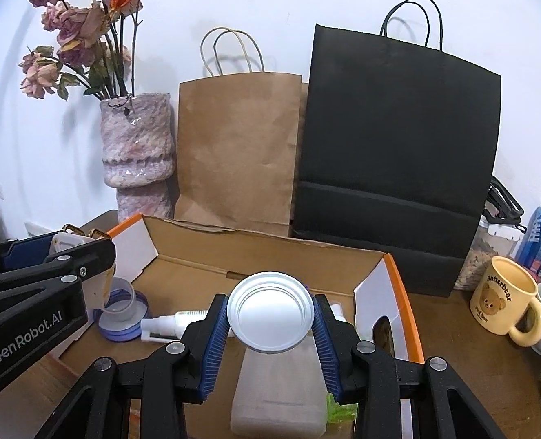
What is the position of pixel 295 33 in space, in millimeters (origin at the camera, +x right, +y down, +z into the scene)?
(38, -290, 308)

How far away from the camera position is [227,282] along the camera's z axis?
303mm

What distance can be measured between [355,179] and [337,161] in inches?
1.17

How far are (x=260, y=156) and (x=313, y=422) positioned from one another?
1.002ft

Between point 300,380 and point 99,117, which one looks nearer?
point 300,380

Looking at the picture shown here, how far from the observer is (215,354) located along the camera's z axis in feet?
0.256

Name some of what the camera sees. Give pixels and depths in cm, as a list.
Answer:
- metal lid (270,311): 10.8 cm

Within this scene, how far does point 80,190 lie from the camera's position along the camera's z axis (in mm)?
539

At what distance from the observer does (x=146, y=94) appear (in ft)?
0.995

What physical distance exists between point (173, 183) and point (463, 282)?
1.705 ft

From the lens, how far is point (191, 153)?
1.224 ft

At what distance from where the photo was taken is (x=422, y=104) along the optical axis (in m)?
0.224

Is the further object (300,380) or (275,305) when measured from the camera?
(300,380)

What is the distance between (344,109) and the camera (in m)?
0.252

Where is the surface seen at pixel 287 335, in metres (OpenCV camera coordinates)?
(0.007, 0.049, 0.099)

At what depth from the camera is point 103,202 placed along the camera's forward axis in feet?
1.728

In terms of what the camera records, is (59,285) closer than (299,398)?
Yes

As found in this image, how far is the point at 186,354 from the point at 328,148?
0.255 m
